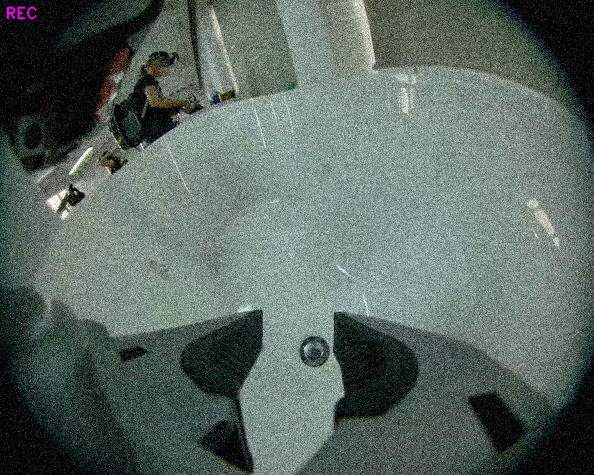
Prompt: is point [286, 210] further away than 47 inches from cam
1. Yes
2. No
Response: 2

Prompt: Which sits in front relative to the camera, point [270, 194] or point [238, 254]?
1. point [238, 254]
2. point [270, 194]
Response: 1

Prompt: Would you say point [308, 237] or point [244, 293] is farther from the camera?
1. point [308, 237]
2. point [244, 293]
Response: 1

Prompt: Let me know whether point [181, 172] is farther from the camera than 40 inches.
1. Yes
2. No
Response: 2

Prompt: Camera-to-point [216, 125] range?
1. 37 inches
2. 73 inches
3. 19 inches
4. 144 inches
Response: 3

